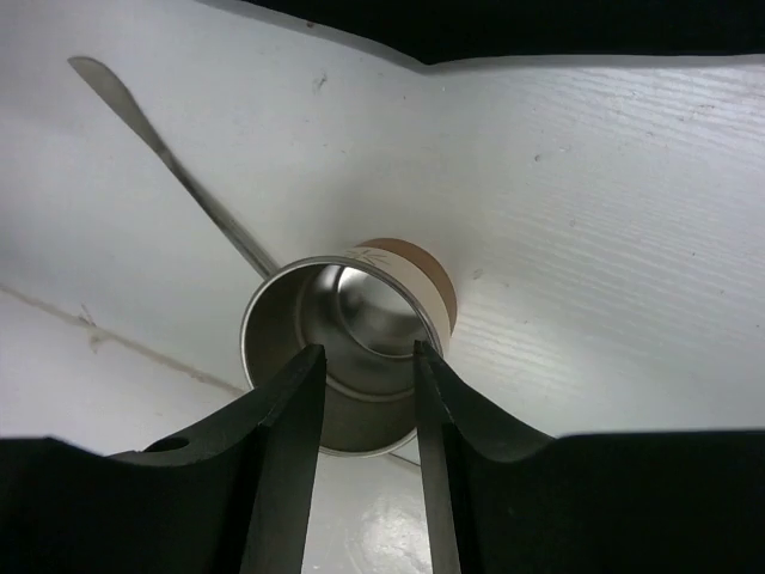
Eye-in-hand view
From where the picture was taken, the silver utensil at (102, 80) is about twenty-six centimetres away.
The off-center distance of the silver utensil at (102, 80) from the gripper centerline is fifteen centimetres to the left.
